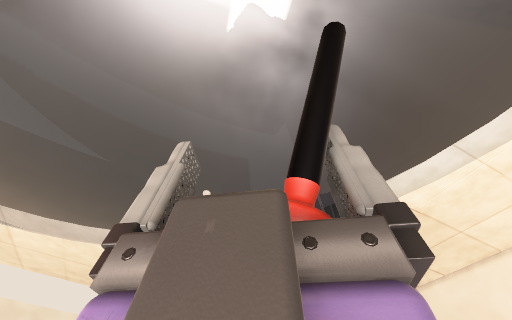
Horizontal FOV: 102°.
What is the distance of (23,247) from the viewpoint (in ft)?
6.767

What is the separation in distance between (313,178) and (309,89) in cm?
6.2

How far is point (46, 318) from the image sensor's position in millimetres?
2994

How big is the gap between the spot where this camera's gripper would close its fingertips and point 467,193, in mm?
1725

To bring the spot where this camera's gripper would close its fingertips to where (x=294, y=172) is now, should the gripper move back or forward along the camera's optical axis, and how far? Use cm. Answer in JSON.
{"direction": "back", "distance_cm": 5.4}

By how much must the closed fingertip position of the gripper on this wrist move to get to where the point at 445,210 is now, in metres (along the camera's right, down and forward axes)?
(1.244, 0.340, 1.219)

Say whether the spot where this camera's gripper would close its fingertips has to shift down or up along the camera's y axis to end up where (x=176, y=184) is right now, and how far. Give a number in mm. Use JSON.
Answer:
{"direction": "down", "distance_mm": 22}

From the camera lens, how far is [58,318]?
3045mm

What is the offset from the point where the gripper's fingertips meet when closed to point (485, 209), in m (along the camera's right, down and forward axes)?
(1.475, 0.326, 1.189)

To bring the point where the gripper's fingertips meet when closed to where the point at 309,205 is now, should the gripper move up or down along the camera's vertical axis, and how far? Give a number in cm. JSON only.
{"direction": "down", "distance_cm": 2.7}

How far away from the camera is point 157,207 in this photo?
0.103 meters

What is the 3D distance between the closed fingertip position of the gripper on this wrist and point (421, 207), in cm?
166.3

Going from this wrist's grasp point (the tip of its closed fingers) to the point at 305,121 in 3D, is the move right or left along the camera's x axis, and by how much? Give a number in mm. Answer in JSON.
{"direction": "right", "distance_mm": 27}

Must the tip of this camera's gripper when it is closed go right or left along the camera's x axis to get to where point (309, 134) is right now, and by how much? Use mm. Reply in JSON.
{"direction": "right", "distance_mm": 28}

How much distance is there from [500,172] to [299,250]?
5.765 feet

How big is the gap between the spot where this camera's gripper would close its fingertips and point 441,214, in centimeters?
179.4

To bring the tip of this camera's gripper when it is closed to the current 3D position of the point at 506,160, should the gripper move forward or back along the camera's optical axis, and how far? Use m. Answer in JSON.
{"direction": "forward", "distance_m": 0.971}

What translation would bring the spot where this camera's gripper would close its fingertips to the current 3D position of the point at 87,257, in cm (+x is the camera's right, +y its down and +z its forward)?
(-168.4, 98.2, 193.4)

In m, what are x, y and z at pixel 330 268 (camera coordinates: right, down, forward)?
(0.021, 0.030, 0.058)

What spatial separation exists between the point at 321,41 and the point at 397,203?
125mm
